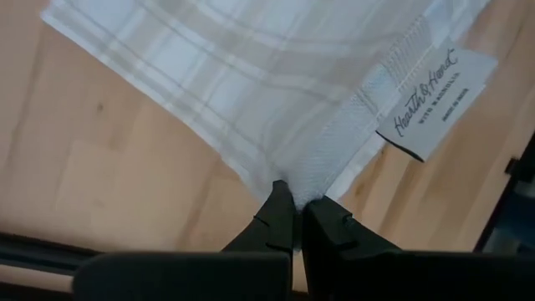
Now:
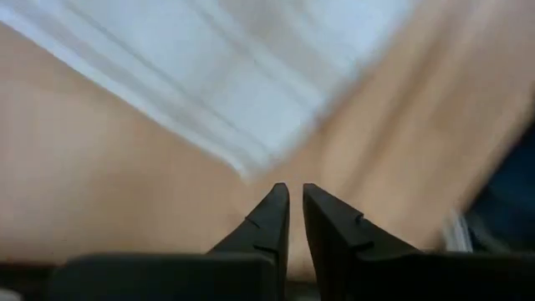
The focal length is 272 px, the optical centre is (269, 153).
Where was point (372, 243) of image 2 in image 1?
on the gripper
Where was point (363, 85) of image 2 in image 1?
[381, 173]
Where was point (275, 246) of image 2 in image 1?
on the gripper
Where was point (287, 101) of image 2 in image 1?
[339, 183]
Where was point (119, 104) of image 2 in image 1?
[259, 188]
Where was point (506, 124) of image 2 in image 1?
[490, 193]
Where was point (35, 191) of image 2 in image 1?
[215, 231]
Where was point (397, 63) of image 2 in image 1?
[400, 159]
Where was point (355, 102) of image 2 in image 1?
[378, 182]
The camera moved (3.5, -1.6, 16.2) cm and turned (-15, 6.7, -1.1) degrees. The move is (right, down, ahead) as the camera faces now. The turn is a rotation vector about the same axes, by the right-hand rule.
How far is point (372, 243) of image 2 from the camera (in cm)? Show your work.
Same point in image 1: it moves with the camera, so can't triangulate
Depth ≈ 6.1 cm
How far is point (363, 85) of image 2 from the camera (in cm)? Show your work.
Same point in image 1: (381, 173)
Lens distortion: small
Without the rotation = (381, 173) rotated by (15, -6.7, 1.1) degrees = (347, 104)
Parallax in y = 104 - 85 = 19 px
Pixels from centre = 104 - 153 = -49 px
Depth = (focal length * move down - pixels from centre * move ahead) / parallax = (272 * (-1.6) - (-49) * 16.2) / 19 = (-435.2 - (-793.8)) / 19 = 358.6 / 19 = 18.9 cm
